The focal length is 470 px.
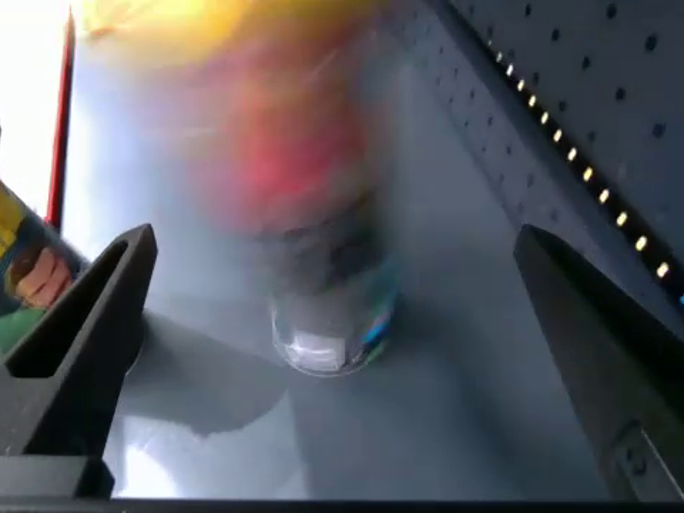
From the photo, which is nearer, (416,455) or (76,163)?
(416,455)

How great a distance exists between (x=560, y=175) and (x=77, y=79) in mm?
405

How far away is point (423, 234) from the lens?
0.994 feet

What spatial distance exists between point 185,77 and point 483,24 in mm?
245

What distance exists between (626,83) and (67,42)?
46.9 cm

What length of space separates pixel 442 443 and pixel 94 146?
0.332 meters

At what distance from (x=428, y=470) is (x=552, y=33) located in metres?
0.237

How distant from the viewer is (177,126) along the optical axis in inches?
14.37

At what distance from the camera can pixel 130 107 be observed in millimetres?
378

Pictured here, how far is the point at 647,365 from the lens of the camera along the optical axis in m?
0.084

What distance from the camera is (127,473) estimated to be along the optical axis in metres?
0.229

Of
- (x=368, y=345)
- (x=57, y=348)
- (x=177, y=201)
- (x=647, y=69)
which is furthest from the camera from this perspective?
(x=177, y=201)

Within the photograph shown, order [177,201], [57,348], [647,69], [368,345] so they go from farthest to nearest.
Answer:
[177,201] → [368,345] → [647,69] → [57,348]

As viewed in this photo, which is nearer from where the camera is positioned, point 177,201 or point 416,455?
point 416,455

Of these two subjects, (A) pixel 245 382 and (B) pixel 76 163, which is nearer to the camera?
(A) pixel 245 382

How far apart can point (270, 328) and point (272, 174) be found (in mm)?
121

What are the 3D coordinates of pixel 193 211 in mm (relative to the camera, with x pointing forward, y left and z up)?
(319, 106, 32)

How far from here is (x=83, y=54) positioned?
1.380ft

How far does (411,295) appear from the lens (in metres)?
0.280

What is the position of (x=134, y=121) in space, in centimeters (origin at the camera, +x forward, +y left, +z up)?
(36.9, 17.3, 11.2)

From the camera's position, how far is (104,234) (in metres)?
0.310

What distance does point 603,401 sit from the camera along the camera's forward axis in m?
0.090

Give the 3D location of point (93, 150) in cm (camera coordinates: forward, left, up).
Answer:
(35.4, 20.0, 8.6)
